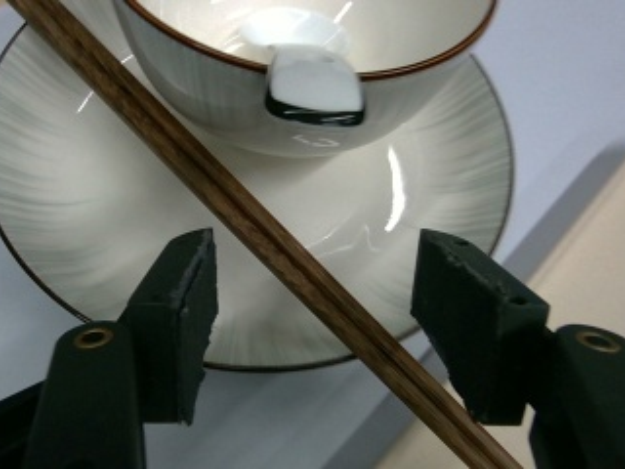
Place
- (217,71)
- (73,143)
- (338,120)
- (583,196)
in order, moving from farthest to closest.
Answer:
(583,196) > (73,143) > (217,71) > (338,120)

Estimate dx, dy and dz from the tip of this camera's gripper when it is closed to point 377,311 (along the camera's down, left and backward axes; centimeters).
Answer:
(1.7, -2.0, -2.1)

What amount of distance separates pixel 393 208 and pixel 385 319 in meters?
0.050

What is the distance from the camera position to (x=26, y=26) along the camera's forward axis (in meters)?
0.141

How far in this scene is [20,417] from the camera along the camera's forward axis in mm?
59

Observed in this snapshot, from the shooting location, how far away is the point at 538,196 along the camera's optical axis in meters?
0.194

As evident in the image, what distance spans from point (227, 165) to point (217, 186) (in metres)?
0.066

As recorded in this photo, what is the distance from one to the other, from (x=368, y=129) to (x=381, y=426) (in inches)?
3.73

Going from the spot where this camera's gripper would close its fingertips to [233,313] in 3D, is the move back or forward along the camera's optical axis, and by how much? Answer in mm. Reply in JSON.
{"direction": "forward", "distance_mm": 20}

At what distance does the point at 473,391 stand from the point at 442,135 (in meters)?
0.121

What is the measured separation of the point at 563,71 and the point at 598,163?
59 millimetres

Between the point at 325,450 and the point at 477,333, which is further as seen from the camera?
the point at 325,450

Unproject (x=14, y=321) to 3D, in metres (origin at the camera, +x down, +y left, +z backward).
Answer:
(0.029, 0.099, -0.133)

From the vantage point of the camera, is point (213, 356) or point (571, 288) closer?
point (213, 356)

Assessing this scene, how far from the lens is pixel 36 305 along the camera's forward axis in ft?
0.446

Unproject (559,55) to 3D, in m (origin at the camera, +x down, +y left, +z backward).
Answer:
(-0.097, -0.133, -0.239)

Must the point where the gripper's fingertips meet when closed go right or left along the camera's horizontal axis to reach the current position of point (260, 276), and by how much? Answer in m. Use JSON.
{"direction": "left", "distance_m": 0.019}

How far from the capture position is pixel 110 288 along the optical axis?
12.5 centimetres

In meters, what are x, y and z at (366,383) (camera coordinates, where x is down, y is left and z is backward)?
(0.051, -0.018, -0.146)

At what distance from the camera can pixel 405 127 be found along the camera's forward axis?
182 mm

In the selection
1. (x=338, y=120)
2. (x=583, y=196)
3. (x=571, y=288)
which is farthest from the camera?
(x=583, y=196)

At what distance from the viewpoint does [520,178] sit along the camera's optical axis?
0.645 feet

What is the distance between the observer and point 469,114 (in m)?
0.173

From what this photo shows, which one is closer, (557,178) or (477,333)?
(477,333)

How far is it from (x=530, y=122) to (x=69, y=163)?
8.13 inches

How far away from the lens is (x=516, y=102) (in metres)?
0.218

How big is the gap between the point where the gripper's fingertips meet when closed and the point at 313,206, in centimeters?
5.4
